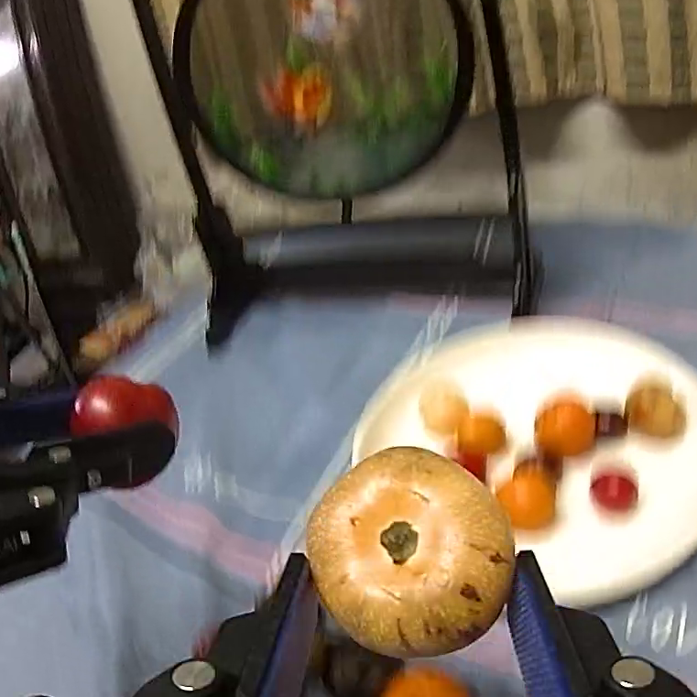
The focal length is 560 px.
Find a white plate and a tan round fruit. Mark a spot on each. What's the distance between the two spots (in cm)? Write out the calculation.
White plate: at (593, 556), depth ~ 32.2 cm
Tan round fruit: at (410, 544), depth ~ 10.8 cm
Gap across the image ~ 12.2 cm
Depth gap = 32.2 - 10.8 = 21.4 cm
Total distance = sqrt(gap across the image**2 + depth gap**2) = sqrt(12.2**2 + 21.4**2) = 24.6 cm
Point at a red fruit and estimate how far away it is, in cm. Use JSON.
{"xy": [110, 403], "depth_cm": 17.3}
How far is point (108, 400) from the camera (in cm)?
17.4
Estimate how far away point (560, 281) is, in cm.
55.4
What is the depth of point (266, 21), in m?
0.404
